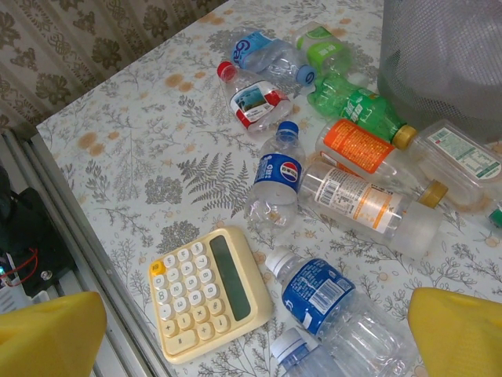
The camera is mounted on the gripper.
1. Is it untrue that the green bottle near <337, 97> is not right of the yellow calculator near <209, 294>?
Yes
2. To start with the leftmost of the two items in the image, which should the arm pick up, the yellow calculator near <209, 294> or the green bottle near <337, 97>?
The yellow calculator
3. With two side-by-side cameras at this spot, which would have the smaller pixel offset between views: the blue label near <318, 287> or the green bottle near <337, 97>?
The green bottle
